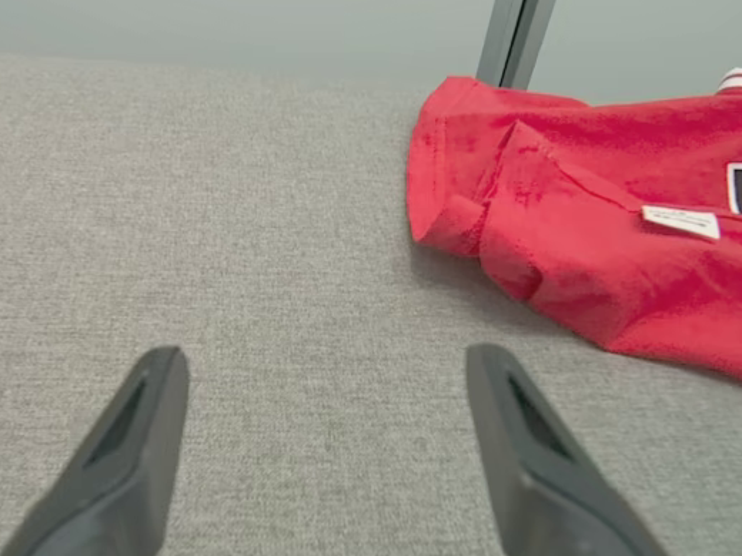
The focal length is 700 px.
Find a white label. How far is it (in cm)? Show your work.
Position in the image: (689, 221)
Endpoints: (642, 208), (719, 228)
Size in pixels = sqrt((719 - 642)**2 + (228 - 208)**2) = 80 px
Physical size ~ 2.8 cm
Depth = focal length * physical size / size in pixels = 700 * 2.8 / 80 = 24.5 cm
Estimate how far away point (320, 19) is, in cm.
69.0
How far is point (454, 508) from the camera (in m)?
0.19
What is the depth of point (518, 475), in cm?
8.0
